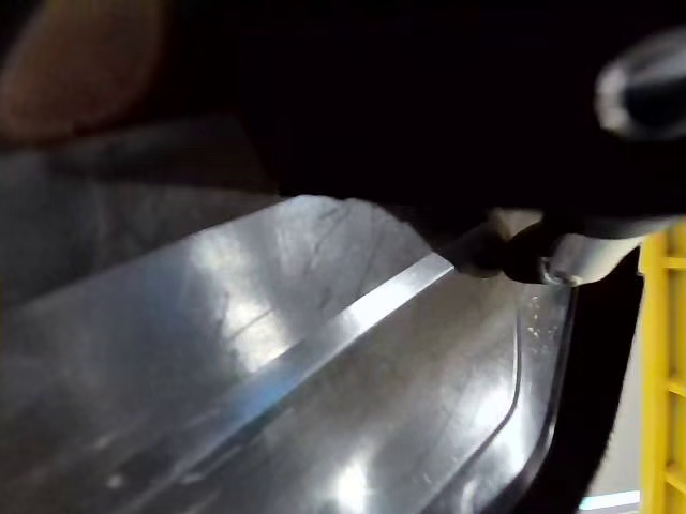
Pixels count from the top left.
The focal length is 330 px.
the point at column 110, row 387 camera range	6.8 cm
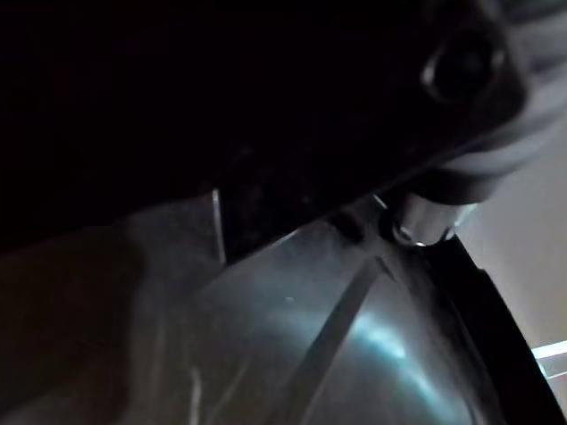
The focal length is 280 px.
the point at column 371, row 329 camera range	9.5 cm
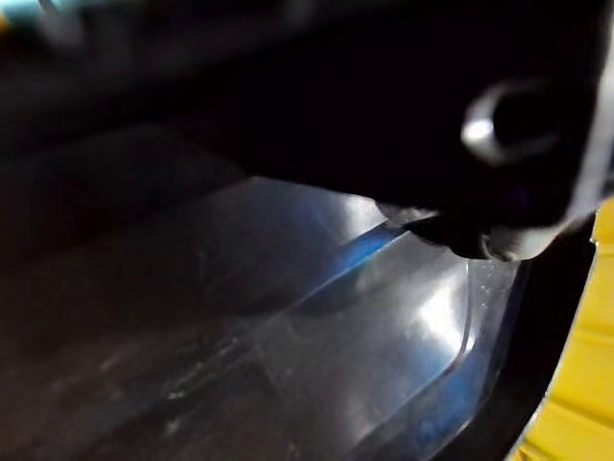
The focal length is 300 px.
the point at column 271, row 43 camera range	6.1 cm
